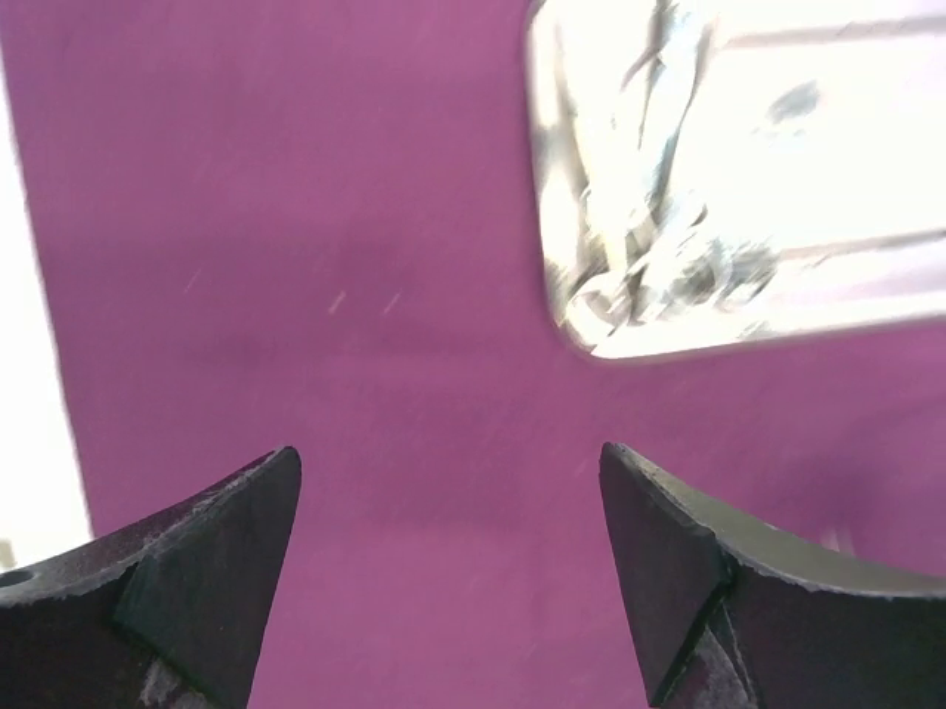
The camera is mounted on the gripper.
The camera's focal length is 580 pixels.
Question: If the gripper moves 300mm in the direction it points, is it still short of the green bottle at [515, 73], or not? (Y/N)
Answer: No green bottle in view

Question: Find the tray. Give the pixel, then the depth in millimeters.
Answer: [858, 148], 253mm

